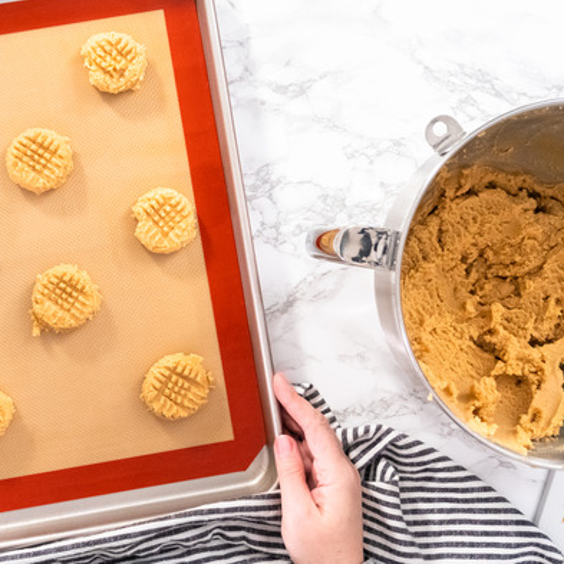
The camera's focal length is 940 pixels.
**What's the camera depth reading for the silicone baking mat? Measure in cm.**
~76.2 cm.

